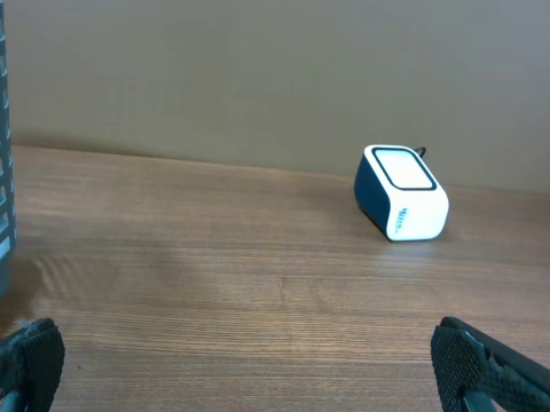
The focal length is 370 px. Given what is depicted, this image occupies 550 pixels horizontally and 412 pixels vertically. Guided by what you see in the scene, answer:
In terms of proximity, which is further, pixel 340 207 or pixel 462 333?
pixel 340 207

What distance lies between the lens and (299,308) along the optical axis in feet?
1.153

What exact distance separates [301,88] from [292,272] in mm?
309

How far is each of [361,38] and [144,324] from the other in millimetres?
481

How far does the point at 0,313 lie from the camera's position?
0.939ft

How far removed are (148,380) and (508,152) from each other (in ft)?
2.235

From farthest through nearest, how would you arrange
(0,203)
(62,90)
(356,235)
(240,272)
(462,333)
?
(62,90), (356,235), (240,272), (0,203), (462,333)

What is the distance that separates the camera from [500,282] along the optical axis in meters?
0.445

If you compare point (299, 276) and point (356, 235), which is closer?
point (299, 276)

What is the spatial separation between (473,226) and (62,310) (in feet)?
1.772

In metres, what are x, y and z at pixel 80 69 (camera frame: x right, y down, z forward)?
(-0.285, -0.201, 0.524)

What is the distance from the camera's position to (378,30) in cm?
54.5

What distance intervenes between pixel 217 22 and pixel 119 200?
0.282 meters

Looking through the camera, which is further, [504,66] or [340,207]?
[504,66]

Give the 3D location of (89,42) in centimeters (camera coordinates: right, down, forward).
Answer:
(-26.3, -23.2, 50.8)

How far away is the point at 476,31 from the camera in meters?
0.560

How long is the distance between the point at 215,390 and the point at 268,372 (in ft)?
0.142

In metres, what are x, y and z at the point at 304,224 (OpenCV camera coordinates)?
(0.037, 0.025, 0.487)

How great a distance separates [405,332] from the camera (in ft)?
1.137

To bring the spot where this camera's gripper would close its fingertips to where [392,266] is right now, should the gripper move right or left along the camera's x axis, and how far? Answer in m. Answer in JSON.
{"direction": "right", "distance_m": 0.142}

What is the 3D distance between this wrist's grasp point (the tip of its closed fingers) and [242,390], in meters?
0.199

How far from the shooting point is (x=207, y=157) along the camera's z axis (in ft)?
2.026

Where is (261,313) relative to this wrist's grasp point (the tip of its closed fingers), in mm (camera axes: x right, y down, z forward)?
(-5, 63, 242)

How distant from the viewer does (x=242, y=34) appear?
1.726 feet

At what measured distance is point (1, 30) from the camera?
233 mm

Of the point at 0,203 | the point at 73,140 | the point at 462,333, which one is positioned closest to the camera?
the point at 462,333

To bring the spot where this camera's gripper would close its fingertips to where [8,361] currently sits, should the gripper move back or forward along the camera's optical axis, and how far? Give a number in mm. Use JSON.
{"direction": "back", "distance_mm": 24}
